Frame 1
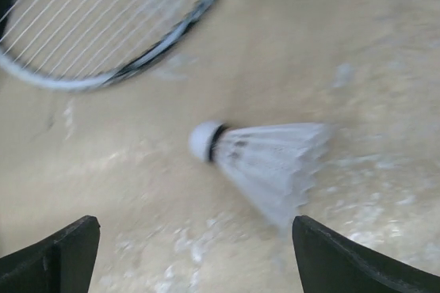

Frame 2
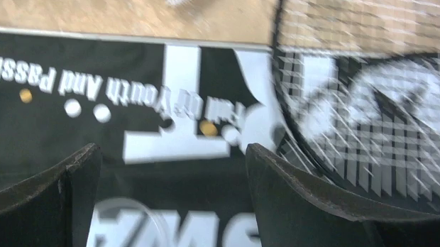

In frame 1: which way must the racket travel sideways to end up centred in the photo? right
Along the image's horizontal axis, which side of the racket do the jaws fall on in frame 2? left
